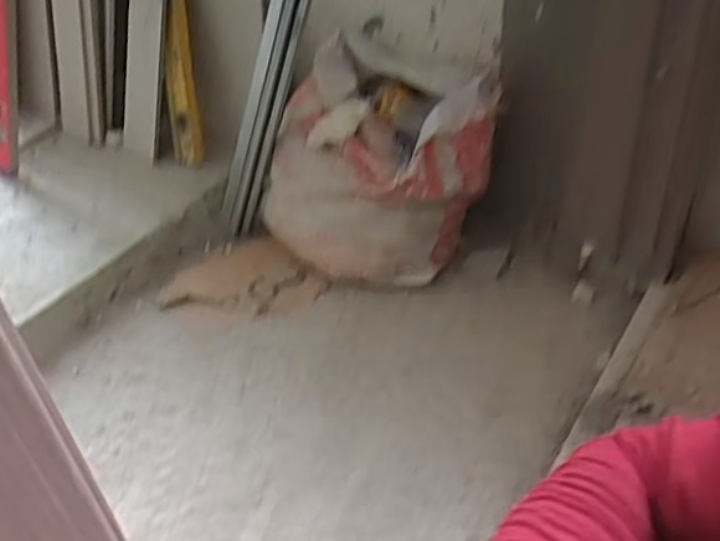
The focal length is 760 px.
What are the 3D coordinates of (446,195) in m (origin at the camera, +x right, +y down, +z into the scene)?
(0.125, -0.109, 1.093)

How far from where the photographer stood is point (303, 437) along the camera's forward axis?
933mm

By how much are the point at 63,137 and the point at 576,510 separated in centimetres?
122.2

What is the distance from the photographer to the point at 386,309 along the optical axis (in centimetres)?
109.5

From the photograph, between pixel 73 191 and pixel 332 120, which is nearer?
pixel 332 120

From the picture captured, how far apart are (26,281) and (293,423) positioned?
1.468ft

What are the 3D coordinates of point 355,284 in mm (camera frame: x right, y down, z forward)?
(-6, 21, 1126)

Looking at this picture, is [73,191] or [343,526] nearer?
[343,526]

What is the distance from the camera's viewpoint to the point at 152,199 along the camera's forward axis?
126.1 cm

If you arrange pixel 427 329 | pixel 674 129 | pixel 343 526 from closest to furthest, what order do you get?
pixel 343 526 < pixel 674 129 < pixel 427 329

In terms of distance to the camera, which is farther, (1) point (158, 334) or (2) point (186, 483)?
(1) point (158, 334)

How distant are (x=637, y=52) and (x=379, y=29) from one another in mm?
393

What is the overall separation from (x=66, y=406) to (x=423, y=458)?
0.461 m

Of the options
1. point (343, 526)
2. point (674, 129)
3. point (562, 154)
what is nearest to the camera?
point (343, 526)

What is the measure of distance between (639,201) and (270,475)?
0.594 metres

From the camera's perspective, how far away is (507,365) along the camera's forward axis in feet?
3.350

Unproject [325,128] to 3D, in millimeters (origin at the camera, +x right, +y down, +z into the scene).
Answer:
(-49, -204, 1084)

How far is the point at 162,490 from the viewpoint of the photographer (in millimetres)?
886

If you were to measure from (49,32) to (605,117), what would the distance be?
35.63 inches

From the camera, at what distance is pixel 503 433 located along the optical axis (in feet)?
3.079

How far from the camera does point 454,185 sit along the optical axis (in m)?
1.095

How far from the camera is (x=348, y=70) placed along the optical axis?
1090 millimetres

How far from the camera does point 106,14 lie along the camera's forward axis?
1138mm
